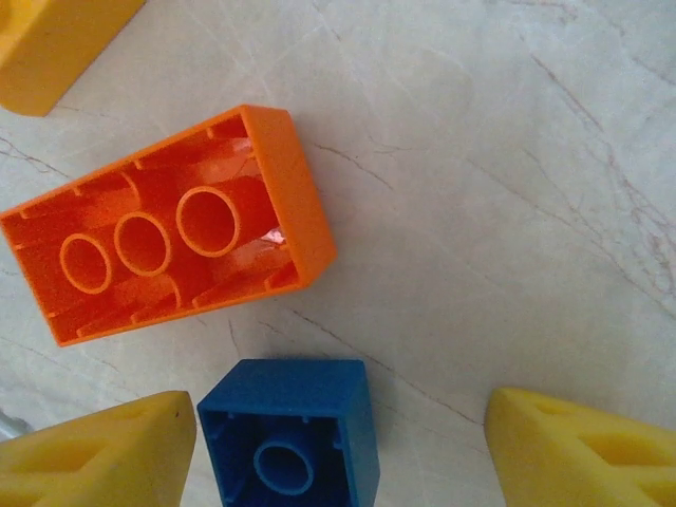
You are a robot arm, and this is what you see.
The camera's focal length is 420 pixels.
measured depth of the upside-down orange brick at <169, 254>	80 millimeters.
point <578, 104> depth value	72 millimeters.
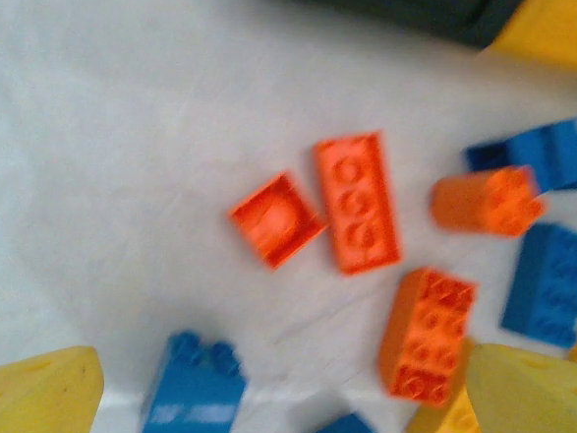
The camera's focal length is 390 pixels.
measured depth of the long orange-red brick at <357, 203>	186 millimeters.
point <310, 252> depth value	188 millimeters.
